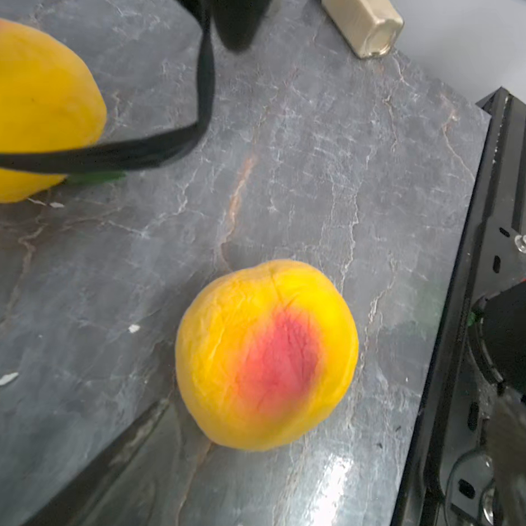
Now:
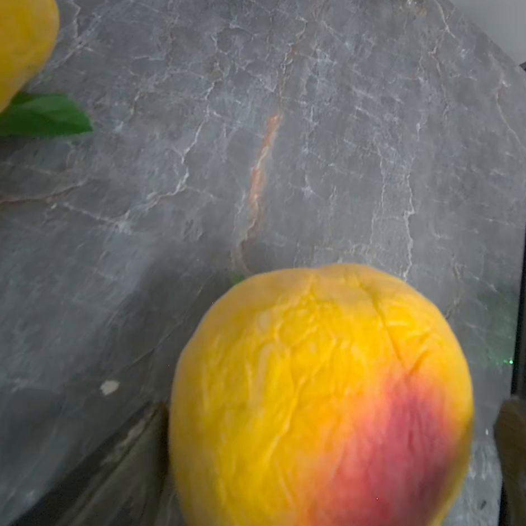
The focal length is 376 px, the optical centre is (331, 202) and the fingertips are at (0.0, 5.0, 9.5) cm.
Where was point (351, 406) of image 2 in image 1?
[251, 326]
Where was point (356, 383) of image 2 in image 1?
[254, 316]
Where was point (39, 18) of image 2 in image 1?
[95, 114]
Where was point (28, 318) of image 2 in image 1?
[88, 287]
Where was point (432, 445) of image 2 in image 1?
[305, 342]
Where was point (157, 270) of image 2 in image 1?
[165, 261]
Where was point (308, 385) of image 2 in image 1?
[229, 320]
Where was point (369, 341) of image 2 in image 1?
[264, 295]
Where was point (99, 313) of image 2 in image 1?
[128, 285]
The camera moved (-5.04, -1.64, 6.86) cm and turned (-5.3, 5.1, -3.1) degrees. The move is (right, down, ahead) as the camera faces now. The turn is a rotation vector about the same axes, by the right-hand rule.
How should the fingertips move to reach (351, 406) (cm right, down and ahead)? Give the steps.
Same point in image 1: (251, 326)
Lens distortion: small
Corrected for the turn = (251, 326) rotated by (5.3, -5.1, 3.1) degrees = (212, 286)
Shift in x = 212 - 351 = -139 px
Pixels from centre = 212 - 331 = -119 px
Depth = (focal length * move right - pixels from centre * move ahead) / shift = (376 * (-5.04) - (-119) * 6.86) / (-139) = (-1895.04 - (-816.34)) / (-139) = -1078.7 / (-139) = 7.8 cm
Right of the camera ~ 0.4 cm
Down from the camera ~ 3.9 cm
Offset = (right, down, depth) - fingertips = (0.4, 3.9, 7.8) - (0.0, 5.0, 9.5) = (0.4, -1.1, -1.7) cm
Between the fingers? maybe
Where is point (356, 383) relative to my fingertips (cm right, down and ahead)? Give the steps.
Same point in image 1: (254, 316)
Lens distortion: small
Corrected for the turn = (254, 316) rotated by (5.3, -5.1, 3.1) degrees = (215, 276)
Shift in x = 215 - 356 = -141 px
Pixels from centre = 215 - 331 = -116 px
Depth = (focal length * move right - pixels from centre * move ahead) / shift = (376 * (-5.04) - (-116) * 6.86) / (-141) = (-1895.04 - (-795.76)) / (-141) = -1099.28 / (-141) = 7.8 cm
Right of the camera ~ 0.5 cm
Down from the camera ~ 3.5 cm
Offset = (right, down, depth) - fingertips = (0.5, 3.5, 7.8) - (0.0, 5.0, 9.5) = (0.5, -1.5, -1.7) cm
Between the fingers? no
